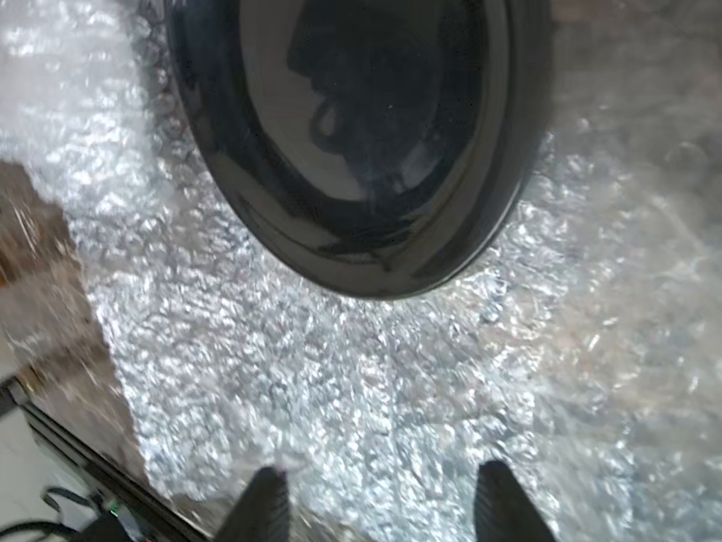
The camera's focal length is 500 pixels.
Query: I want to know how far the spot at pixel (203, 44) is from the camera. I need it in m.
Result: 0.180 metres
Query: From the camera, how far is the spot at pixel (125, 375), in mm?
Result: 266 millimetres
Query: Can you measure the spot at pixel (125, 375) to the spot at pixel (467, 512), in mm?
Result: 175 millimetres
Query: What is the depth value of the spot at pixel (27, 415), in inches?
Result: 28.9 inches
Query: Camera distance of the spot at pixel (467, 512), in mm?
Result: 219 millimetres
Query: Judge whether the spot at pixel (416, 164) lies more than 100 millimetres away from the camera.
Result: Yes
